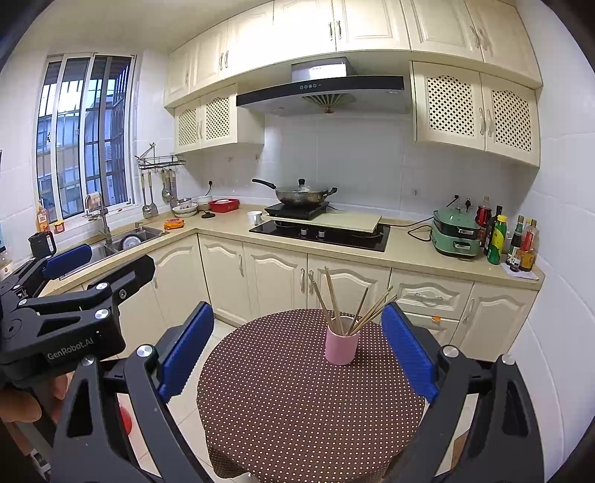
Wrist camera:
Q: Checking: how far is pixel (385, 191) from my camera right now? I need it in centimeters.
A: 134 centimetres
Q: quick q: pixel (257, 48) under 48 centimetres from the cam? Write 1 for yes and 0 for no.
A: 0
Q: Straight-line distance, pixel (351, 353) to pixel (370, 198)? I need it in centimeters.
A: 110 centimetres
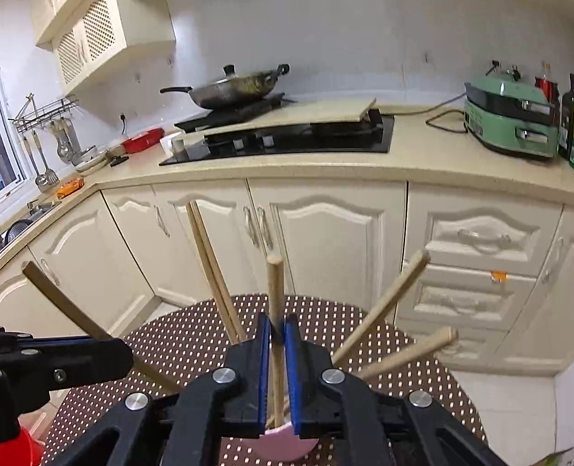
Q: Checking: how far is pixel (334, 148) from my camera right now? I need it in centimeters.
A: 65 centimetres
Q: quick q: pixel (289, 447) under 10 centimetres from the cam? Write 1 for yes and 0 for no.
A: 0
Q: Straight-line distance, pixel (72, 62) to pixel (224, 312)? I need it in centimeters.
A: 169 centimetres
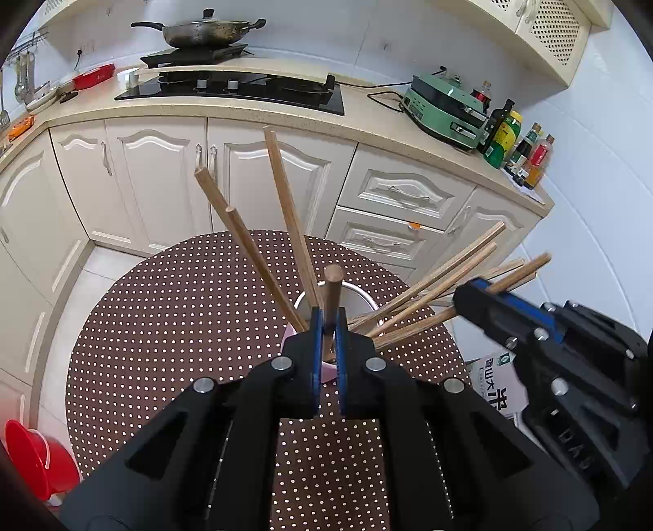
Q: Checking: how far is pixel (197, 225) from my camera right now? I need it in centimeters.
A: 81 centimetres
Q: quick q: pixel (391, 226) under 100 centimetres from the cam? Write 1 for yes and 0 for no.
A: 1
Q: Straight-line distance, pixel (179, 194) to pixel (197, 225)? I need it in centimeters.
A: 15 centimetres
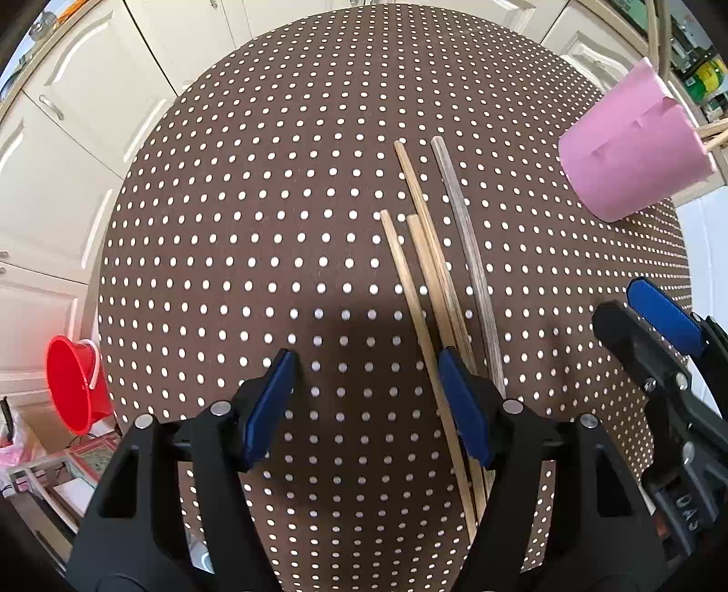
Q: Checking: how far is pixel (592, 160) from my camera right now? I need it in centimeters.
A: 12 centimetres
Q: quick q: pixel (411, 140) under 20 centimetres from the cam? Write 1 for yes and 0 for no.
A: 1
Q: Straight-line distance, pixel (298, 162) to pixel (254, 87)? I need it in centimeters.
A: 8 centimetres
